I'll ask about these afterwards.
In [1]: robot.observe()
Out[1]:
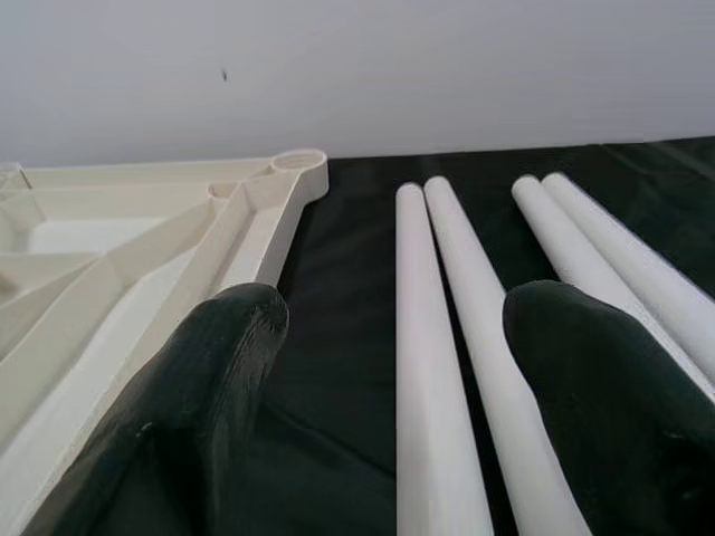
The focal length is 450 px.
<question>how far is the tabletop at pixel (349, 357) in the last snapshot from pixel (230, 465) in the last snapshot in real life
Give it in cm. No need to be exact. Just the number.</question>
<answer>17</answer>
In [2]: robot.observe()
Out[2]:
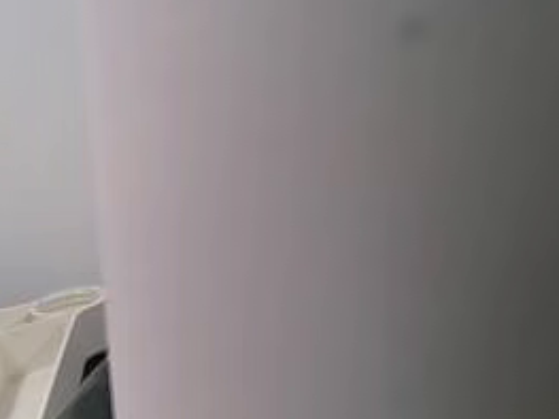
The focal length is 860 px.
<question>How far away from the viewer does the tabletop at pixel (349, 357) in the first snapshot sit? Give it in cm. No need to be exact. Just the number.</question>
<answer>23</answer>
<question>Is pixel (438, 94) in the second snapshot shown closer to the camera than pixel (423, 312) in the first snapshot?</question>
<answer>Yes.</answer>
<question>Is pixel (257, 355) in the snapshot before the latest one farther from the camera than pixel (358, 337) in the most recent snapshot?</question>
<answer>Yes.</answer>
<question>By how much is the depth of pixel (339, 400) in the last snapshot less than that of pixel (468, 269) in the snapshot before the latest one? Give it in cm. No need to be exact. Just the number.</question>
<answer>20</answer>
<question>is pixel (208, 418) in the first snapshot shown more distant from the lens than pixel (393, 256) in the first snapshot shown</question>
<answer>No.</answer>
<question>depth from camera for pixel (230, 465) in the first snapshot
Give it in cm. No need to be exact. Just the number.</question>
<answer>7</answer>
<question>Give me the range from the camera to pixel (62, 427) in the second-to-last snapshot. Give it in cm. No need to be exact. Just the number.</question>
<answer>21</answer>
